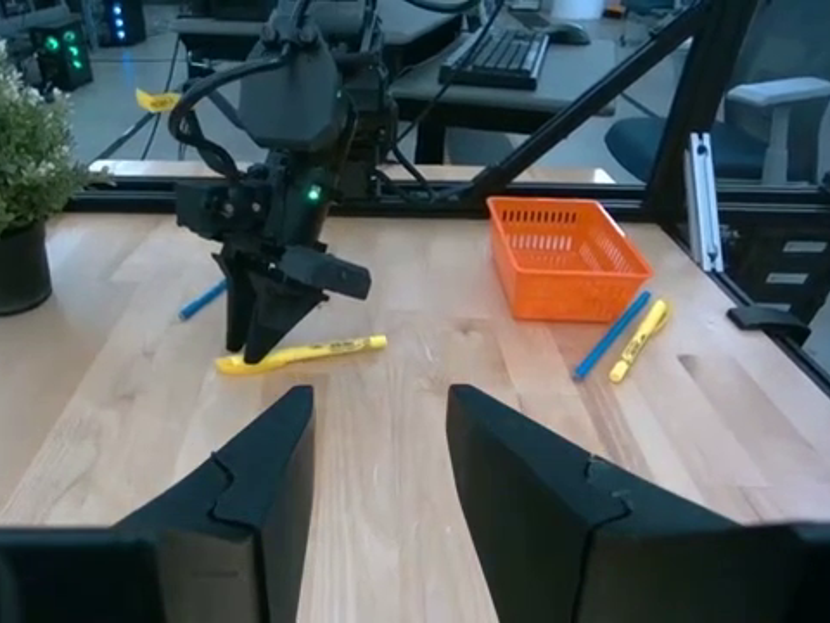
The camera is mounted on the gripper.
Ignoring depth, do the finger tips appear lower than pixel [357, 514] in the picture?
No.

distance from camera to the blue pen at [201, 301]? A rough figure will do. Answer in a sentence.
The photo places the blue pen at [201, 301] at a depth of 20 inches.

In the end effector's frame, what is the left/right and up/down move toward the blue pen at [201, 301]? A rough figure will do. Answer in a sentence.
To center the blue pen at [201, 301] on the tool axis, the gripper moves 5 inches to the left and 4 inches down.

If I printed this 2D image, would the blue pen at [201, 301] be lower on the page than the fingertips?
No.

